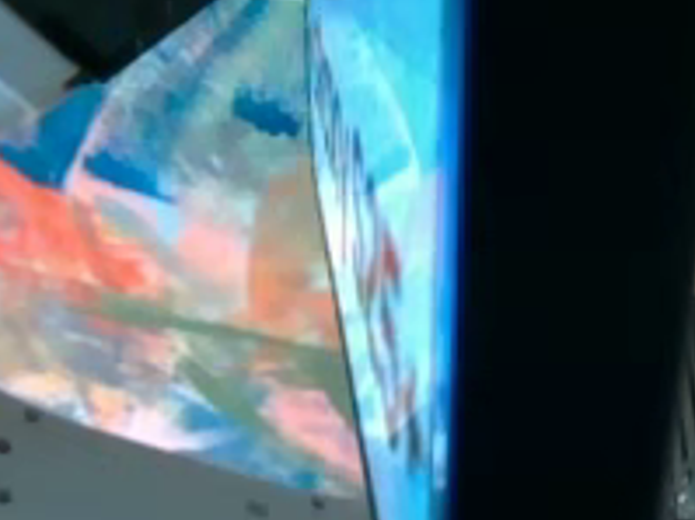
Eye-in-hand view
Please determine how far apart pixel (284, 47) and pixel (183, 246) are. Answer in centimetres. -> 25.7
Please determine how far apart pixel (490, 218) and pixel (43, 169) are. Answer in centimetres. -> 107.9
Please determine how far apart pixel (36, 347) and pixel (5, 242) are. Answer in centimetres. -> 15.1
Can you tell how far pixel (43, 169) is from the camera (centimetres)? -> 107.1
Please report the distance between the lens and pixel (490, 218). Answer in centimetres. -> 3.3
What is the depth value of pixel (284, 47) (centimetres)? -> 94.8
